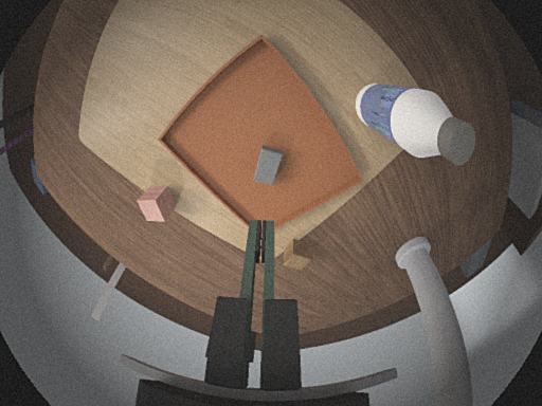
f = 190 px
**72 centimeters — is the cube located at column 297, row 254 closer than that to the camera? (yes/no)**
yes

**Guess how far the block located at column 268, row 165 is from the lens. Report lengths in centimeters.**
22.2 centimeters

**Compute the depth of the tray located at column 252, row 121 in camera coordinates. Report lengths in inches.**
8.1 inches

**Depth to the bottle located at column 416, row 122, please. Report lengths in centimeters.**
9.3 centimeters

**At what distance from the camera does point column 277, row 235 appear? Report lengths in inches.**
12.5 inches

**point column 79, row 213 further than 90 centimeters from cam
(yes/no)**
no

